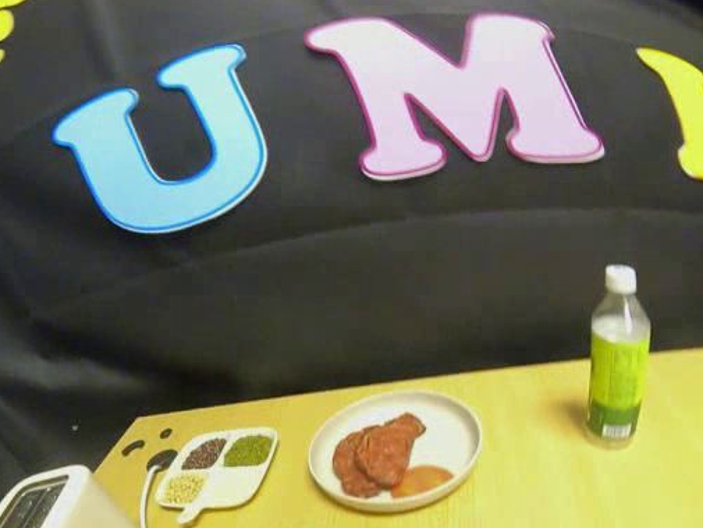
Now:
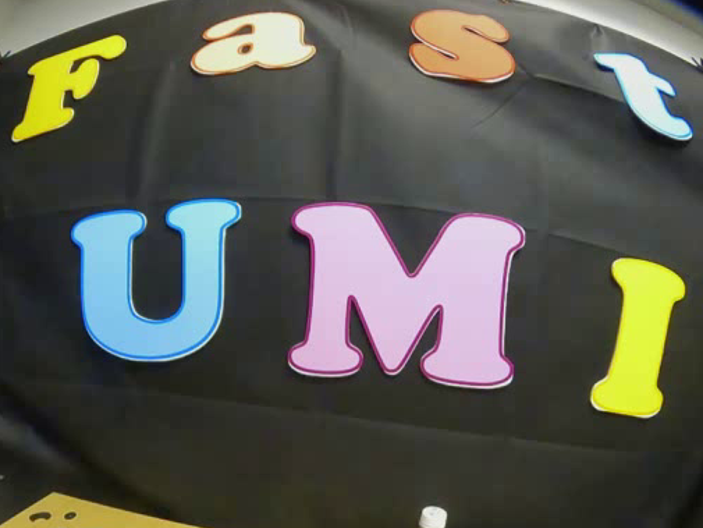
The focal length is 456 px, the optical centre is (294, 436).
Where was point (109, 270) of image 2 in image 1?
[114, 154]
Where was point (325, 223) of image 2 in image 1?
[343, 38]
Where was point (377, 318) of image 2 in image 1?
[443, 108]
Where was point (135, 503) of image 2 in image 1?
[236, 392]
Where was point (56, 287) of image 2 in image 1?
[59, 197]
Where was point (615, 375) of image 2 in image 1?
[692, 142]
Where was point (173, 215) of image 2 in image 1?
[166, 76]
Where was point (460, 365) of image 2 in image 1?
[549, 141]
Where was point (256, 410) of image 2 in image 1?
[341, 235]
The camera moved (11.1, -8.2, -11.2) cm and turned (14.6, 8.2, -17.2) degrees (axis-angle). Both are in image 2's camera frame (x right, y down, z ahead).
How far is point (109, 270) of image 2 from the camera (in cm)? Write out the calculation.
Match in image 1: (114, 154)
Lens distortion: too large to triangulate
Estimated depth ~ 71.7 cm
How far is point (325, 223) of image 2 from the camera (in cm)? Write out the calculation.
Match in image 1: (343, 38)
Lens distortion: too large to triangulate
Estimated depth ~ 61.4 cm
